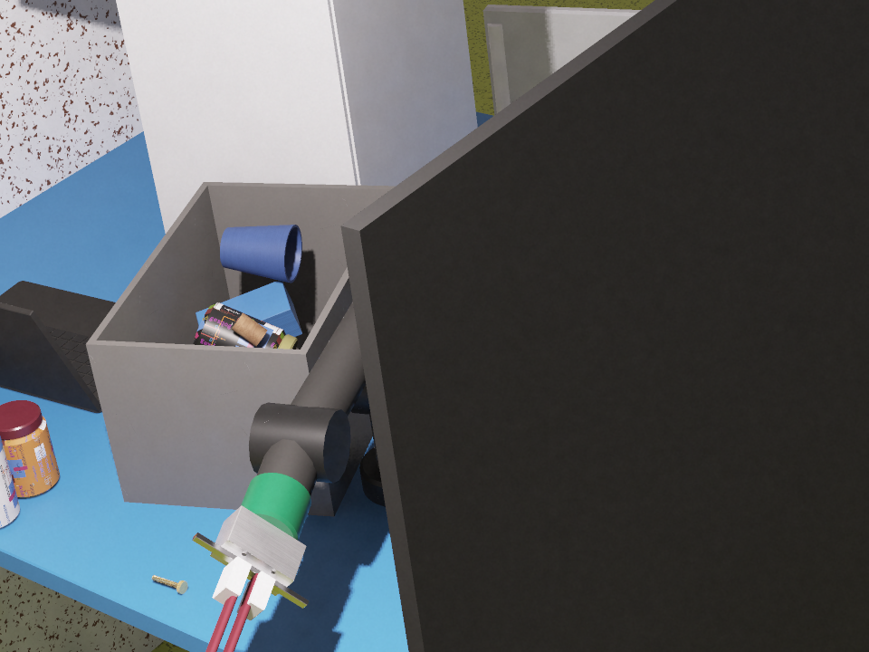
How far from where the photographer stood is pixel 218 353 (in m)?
2.20

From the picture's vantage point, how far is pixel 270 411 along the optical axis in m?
2.05

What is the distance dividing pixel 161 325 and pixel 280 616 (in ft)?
1.46

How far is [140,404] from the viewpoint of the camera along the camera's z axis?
227.1cm

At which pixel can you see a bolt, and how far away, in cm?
(178, 586), 219.2 cm

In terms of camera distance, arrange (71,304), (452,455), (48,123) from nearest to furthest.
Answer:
(452,455)
(71,304)
(48,123)

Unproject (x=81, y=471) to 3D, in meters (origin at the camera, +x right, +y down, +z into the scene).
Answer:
(-0.424, 0.175, 2.423)

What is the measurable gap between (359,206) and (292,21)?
246mm

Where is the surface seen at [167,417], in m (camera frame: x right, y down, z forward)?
(-0.301, 0.104, 2.271)

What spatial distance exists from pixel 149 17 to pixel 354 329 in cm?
57.6

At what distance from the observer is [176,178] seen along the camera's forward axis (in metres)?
2.60

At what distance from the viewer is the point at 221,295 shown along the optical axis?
259.9 centimetres

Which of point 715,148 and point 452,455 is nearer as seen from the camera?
point 452,455

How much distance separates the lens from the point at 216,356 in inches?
86.81

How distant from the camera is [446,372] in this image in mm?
1794

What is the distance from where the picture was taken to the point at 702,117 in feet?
6.77

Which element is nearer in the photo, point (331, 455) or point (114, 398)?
point (331, 455)

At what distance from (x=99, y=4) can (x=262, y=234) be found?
81.8 cm

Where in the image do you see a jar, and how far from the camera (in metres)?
(28,448), 2.349 metres
